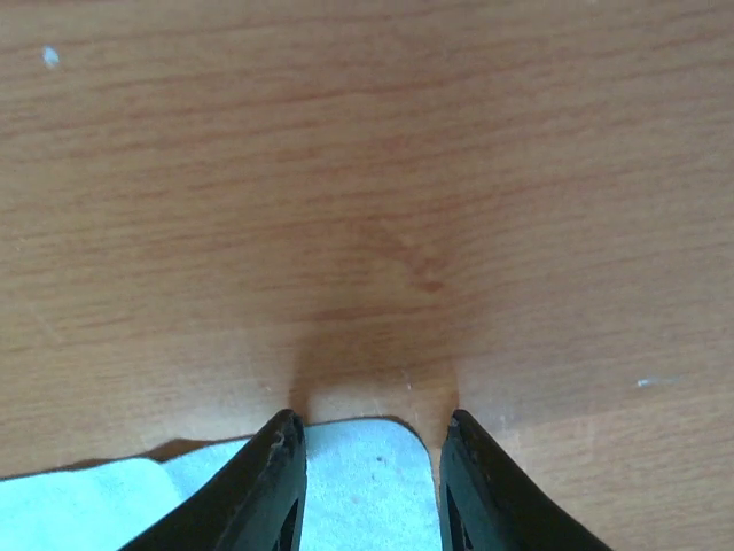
To face the light blue cleaning cloth near (371, 498) head-on, the hand should translate 0 millimeters to the left and 20 millimeters down.
